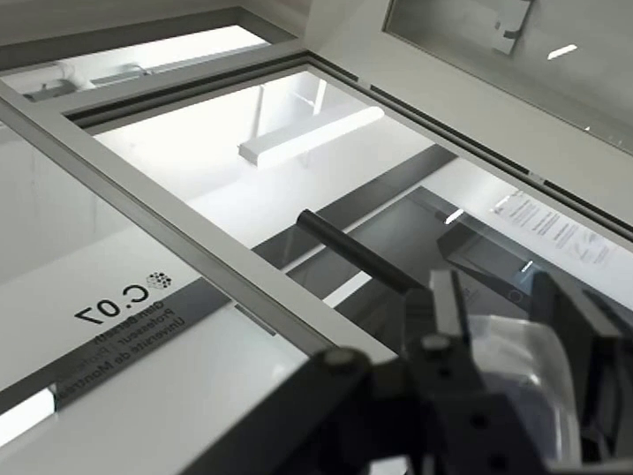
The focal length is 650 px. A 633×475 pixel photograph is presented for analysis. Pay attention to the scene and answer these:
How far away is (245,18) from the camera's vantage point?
2.047 m

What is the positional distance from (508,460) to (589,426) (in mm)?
62

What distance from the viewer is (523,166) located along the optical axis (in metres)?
1.771

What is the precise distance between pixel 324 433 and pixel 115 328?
110.9 cm

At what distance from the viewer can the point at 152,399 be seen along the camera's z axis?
1.063m

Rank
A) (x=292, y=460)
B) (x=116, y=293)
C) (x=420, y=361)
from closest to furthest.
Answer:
(x=292, y=460), (x=420, y=361), (x=116, y=293)

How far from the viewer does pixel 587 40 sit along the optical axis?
1.585 metres

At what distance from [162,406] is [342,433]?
1.008 m

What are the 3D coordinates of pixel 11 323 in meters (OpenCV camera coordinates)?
(-0.496, 0.142, 1.117)

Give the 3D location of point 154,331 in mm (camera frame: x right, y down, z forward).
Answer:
(-280, 165, 1168)

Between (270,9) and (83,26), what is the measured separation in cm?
60.4

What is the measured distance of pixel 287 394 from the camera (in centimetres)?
11.1

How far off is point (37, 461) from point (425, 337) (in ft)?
3.136

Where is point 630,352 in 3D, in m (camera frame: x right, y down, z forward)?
(0.061, 0.022, 0.120)

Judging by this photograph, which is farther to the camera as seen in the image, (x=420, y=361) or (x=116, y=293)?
(x=116, y=293)

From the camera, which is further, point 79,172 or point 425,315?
point 79,172

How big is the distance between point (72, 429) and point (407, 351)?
3.198 ft

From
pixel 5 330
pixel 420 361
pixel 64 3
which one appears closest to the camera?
pixel 420 361

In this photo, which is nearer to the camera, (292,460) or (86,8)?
(292,460)

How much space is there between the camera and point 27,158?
54.79 inches

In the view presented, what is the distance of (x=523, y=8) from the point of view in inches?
64.60

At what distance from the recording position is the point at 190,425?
1049mm

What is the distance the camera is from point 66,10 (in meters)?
1.575
